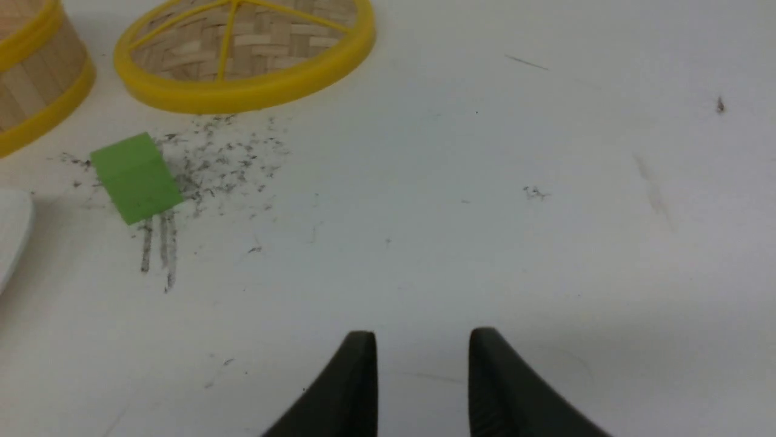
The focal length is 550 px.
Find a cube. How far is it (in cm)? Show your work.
Pixel: (133, 172)
Endpoints: (118, 142), (154, 214)
Span in the image = √((154 - 118)² + (214 - 142)²) = 80 px
Physical span ≈ 4.6 cm
Distance = focal length × physical span / span in the image = 550 × 4.6 / 80 = 31.6 cm
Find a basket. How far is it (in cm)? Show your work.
Pixel: (216, 56)
Endpoints: (114, 56), (365, 56)
Span in the image = 365 - 114 = 251 px
Physical span ≈ 20.5 cm
Distance = focal length × physical span / span in the image = 550 × 20.5 / 251 = 44.9 cm
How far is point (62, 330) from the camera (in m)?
0.27
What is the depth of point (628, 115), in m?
0.37
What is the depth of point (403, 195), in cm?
32.6
